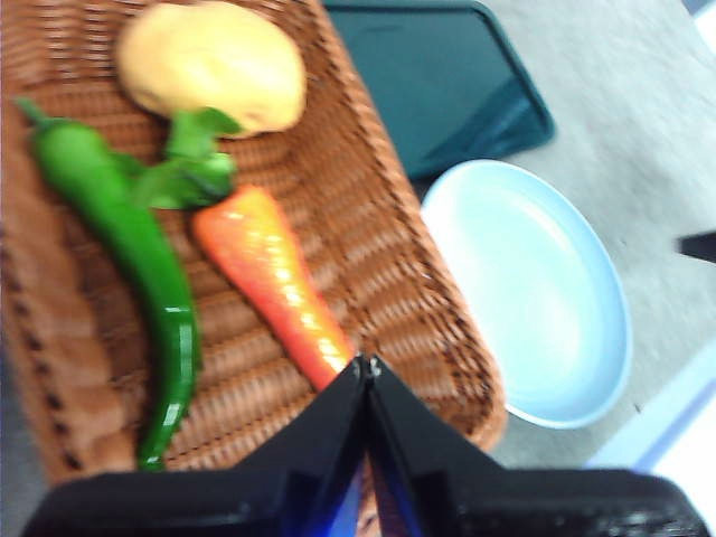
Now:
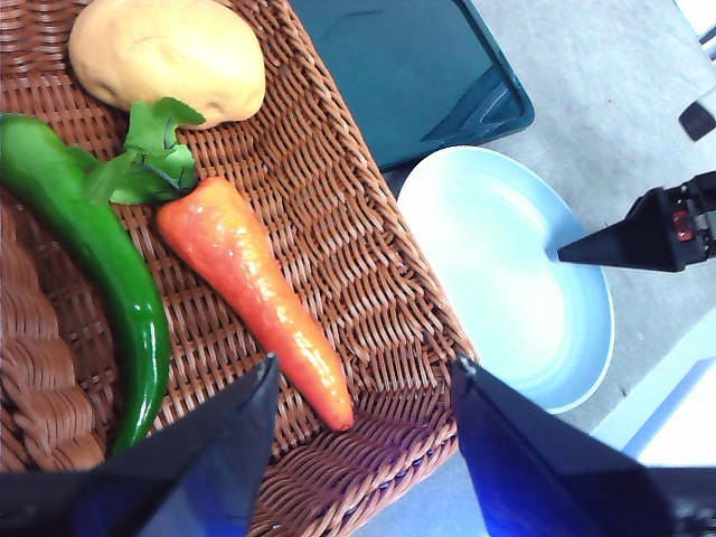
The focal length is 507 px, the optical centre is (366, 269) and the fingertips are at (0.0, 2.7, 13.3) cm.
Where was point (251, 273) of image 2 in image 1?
[281, 280]
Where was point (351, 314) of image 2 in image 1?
[374, 323]
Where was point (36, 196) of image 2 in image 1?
[80, 198]
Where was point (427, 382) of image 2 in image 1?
[447, 391]
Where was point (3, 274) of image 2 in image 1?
[49, 273]
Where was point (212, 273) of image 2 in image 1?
[243, 278]
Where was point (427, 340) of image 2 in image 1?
[449, 350]
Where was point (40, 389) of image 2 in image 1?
[76, 387]
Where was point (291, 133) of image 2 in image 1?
[324, 145]
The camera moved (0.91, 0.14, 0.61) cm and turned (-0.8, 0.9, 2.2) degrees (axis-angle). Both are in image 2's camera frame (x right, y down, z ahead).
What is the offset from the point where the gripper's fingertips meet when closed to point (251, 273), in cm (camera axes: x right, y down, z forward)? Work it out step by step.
Match in image 1: (281, 280)
Lens distortion: small
With the camera's turn undone = (281, 280) rotated by (0.8, -0.9, -2.2) degrees = (273, 276)
Disparity in x = 273 - 251 = 22 px
Pixels from centre = 273 - 366 = -93 px
Depth = (focal length × move right - pixels from centre × move ahead) / disparity = (507 × 0.91 - (-93) × 0.61) / 22 = (461.37 - (-56.73)) / 22 = 518.1 / 22 = 23.6 cm
Right of the camera = (x - centre x) × depth / focal length = (251 - 366) × 23.6 / 507 = -5.4 cm
Down from the camera = (y - centre y) × depth / focal length = (273 - 269) × 23.6 / 507 = 0.2 cm
From the fingertips = (right, down, depth) - fingertips = (-5.4, 0.2, 23.6) - (0.0, 2.7, 13.3) = (-5.4, -2.5, 10.3) cm
Between the fingers? no
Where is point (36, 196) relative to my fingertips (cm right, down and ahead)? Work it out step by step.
Match in image 1: (80, 198)
Lens distortion: small
With the camera's turn undone = (80, 198) rotated by (0.8, -0.9, -2.2) degrees = (66, 201)
Disparity in x = 66 - 36 = 30 px
Pixels from centre = 66 - 366 = -300 px
Depth = (focal length × move right - pixels from centre × move ahead) / disparity = (507 × 0.91 - (-300) × 0.61) / 30 = (461.37 - (-183)) / 30 = 644.37 / 30 = 21.5 cm
Right of the camera = (x - centre x) × depth / focal length = (36 - 366) × 21.5 / 507 = -14.0 cm
Down from the camera = (y - centre y) × depth / focal length = (196 - 269) × 21.5 / 507 = -3.1 cm
From the fingertips = (right, down, depth) - fingertips = (-14.0, -3.1, 21.5) - (0.0, 2.7, 13.3) = (-14.0, -5.8, 8.2) cm
Between the fingers? no
